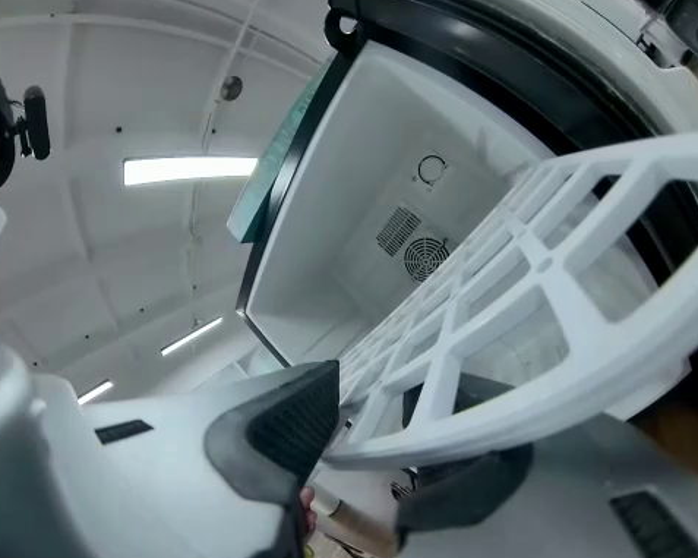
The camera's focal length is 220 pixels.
Range to the surface at x=318, y=49?
about 1.66 m
What's the camera depth reading for the surface at x=448, y=356?
about 0.07 m
From where this photo was taken, how far away is the surface at x=278, y=202?
about 0.22 m
quick check: the surface at x=550, y=119 or the surface at x=240, y=330 closer to cam?
the surface at x=550, y=119
Please tell me the depth of the surface at x=223, y=311 as seen from the camera.
about 4.63 m
How far is it from the surface at x=240, y=330 over to the surface at x=448, y=356?
about 4.94 m
How far is the surface at x=223, y=311 away from the surface at x=550, y=119?
about 5.46 m
Between the surface at x=193, y=126 and the surface at x=278, y=202, how far is it?
about 2.61 m
